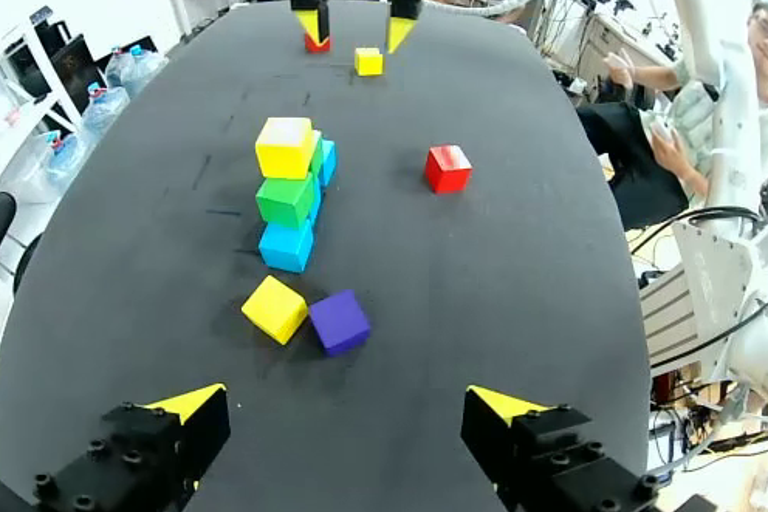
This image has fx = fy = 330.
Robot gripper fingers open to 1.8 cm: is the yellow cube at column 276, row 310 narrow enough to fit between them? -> No.
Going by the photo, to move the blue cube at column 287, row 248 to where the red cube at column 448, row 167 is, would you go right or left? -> right
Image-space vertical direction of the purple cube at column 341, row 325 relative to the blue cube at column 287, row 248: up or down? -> down
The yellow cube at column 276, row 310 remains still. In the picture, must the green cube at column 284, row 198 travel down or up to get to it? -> down
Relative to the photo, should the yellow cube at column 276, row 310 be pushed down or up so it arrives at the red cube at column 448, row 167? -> up
